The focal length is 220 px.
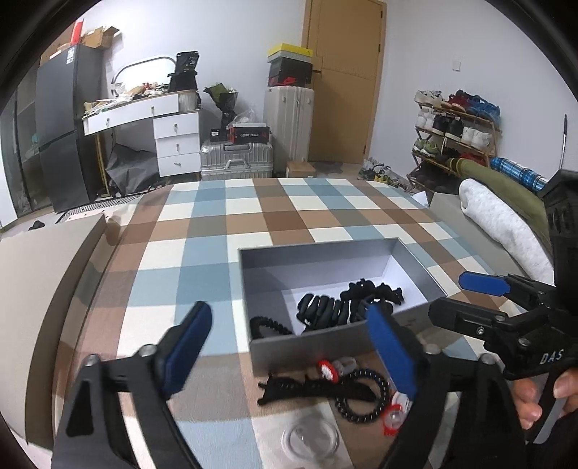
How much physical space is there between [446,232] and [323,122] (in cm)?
196.6

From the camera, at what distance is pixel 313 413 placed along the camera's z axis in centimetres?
14.1

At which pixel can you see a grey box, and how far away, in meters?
[415,260], 0.213 meters

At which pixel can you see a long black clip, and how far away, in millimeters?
(299, 388), 148 millimeters

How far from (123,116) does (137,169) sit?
45.9 cm

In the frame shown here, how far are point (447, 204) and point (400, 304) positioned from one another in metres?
0.365

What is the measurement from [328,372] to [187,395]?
0.392 ft

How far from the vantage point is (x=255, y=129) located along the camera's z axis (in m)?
1.249

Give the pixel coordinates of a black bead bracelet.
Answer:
(384, 395)

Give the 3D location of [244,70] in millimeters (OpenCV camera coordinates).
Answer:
(-384, -1506, 1423)

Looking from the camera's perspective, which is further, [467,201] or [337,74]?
[337,74]

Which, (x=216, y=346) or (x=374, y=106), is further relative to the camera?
(x=374, y=106)

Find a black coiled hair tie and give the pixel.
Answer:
(270, 324)

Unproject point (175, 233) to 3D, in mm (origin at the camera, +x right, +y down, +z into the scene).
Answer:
(-180, -21, 318)

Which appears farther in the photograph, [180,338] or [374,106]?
[374,106]

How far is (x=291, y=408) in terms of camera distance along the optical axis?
144 millimetres

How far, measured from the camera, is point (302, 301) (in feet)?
0.622

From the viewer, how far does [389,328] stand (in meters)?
0.081

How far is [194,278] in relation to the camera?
0.815 ft

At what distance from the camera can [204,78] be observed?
1.369 meters

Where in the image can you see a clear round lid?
[310, 438]

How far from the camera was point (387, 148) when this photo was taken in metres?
1.979
